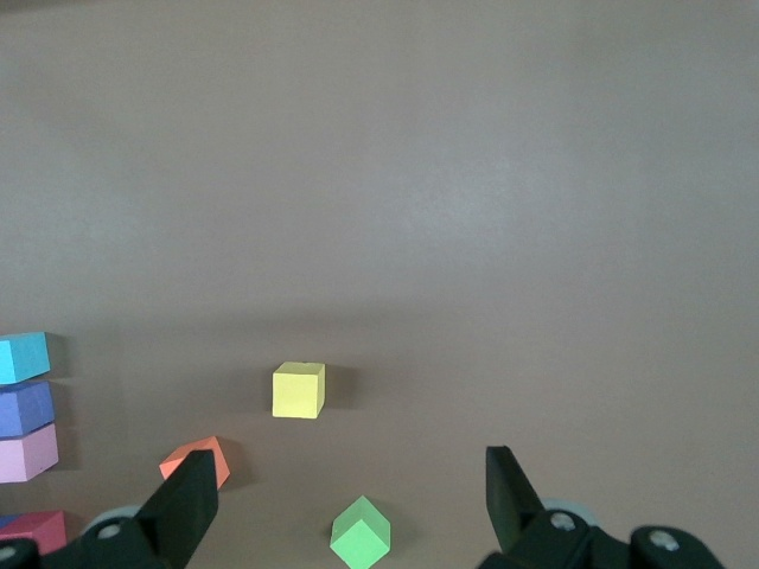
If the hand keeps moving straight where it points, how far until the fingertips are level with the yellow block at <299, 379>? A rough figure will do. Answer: 42 cm
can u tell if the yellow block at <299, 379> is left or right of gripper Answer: left
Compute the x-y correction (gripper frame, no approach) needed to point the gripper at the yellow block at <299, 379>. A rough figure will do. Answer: left: 9 cm / down: 11 cm
